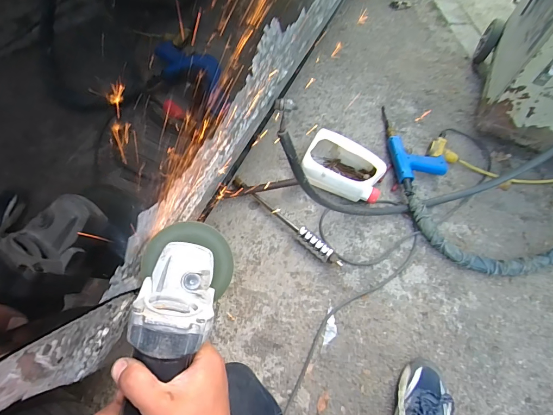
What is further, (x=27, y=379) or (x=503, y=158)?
(x=503, y=158)

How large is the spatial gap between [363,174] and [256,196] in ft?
1.06

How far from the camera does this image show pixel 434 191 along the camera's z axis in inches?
40.04

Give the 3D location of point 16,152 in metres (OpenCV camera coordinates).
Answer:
(-0.448, -0.095, 0.570)

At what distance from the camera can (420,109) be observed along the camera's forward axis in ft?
3.84

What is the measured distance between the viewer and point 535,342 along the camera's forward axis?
0.85 meters

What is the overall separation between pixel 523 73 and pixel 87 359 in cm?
109.7

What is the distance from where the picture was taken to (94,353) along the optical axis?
13.28 inches

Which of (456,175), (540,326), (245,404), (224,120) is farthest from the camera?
(456,175)

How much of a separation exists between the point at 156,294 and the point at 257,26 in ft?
1.09

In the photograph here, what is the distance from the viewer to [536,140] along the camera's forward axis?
101.5 cm

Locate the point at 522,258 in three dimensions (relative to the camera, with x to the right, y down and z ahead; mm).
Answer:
(686, 143, 924)

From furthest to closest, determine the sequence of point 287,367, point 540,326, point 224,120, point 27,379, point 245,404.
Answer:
point 540,326
point 287,367
point 245,404
point 224,120
point 27,379

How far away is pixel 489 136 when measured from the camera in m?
1.17

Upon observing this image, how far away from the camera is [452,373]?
78.0 cm

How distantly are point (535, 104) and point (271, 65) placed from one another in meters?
0.82

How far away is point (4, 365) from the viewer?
228 mm

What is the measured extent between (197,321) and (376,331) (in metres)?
0.64

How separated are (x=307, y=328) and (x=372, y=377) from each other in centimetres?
18.1

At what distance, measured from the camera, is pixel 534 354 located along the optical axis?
833mm

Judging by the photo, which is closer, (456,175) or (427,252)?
(427,252)

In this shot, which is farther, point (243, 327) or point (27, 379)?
point (243, 327)

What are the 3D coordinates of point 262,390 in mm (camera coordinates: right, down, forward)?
(-27, 345, 624)
